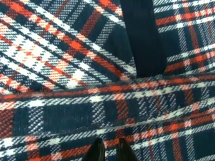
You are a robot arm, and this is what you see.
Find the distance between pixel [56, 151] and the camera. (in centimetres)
11.9 cm
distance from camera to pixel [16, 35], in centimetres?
11.7 cm
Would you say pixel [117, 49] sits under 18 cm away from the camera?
Yes
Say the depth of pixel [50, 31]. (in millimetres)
123 mm
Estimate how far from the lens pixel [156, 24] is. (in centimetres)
14.6 cm
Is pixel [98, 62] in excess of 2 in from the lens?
Yes
